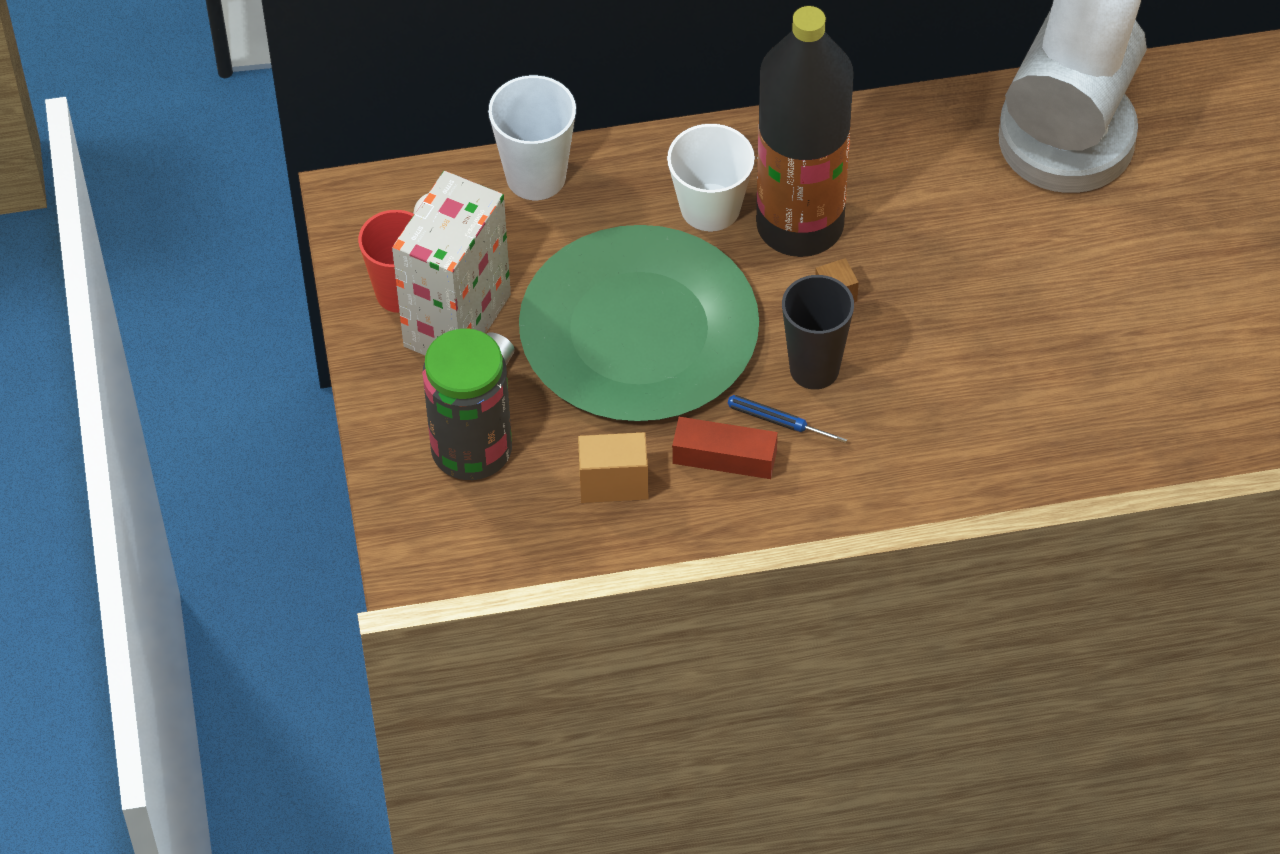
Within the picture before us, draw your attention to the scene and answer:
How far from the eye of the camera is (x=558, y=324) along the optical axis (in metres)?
3.477

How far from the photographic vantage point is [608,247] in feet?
11.560

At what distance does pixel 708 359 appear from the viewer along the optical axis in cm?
345.2

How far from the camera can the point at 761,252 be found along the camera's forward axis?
3.533m

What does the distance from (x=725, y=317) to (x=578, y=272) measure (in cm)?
15.4

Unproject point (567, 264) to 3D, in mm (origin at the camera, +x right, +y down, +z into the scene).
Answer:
(-71, -160, 3512)

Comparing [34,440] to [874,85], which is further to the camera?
[34,440]

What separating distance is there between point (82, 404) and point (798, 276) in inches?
28.60

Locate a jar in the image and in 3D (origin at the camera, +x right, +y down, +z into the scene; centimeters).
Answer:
(467, 404), at (-15.9, -2.1, 327.5)

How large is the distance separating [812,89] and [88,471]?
75.6 centimetres

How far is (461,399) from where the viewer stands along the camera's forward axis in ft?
10.743

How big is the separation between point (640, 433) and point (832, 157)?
32.9 centimetres

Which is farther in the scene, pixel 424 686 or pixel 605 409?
pixel 605 409

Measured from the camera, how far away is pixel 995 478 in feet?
11.096

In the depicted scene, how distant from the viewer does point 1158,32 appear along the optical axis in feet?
13.449

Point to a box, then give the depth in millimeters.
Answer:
(452, 262), 3327 millimeters

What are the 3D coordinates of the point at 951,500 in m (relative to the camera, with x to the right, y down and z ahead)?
(0.294, 0.069, 3.369)

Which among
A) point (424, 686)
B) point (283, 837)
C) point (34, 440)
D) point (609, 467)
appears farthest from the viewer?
point (34, 440)

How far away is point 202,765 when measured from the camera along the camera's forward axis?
4101 millimetres
